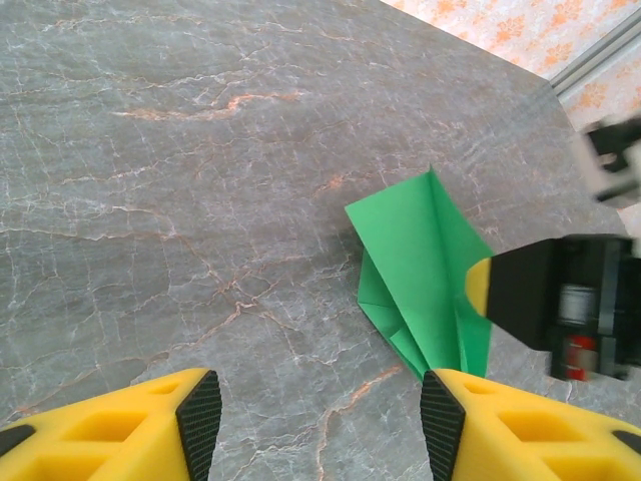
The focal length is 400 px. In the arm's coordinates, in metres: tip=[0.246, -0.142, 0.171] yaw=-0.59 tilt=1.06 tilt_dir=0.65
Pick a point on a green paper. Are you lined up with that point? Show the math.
Green paper: pixel (422, 245)
Where the gripper would land if it went straight down: (177, 432)
Gap right in the picture ≈ 0.146 m
Gap up in the picture ≈ 0.129 m
Picture right, in the arm's axes = (cos(yaw), sin(yaw)) = (cos(-0.59), sin(-0.59)) = (0.831, -0.556)
Picture up, in the arm's axes = (-sin(yaw), cos(yaw)) = (0.556, 0.831)
Move = gap right * picture right + gap up * picture up = 0.146 * (0.831, -0.556) + 0.129 * (0.556, 0.831) = (0.193, 0.026) m
New position = tip + move = (0.246, -0.142) + (0.193, 0.026) = (0.439, -0.116) m
Distance to move = sqrt(0.193^2 + 0.026^2) = 0.195 m
Lined up (within 0.02 m)? 0.195 >= 0.02, so no
